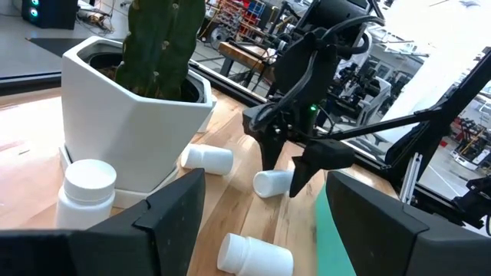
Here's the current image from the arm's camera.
- In the camera's view, which way would the tall green cactus at (164,20) need to slide to line up with the white bottle at (86,194): right or left?
Options: right | left
- left
- Of the gripper's right or left sides in the wrist camera view, which one has the white cap at (89,173)?
Options: right | left
- left
- If a tape measure were stretched from the white bottle at (86,194) to the tall green cactus at (164,20), which way would it unroll in the image, left or right?
Options: right | left
- right
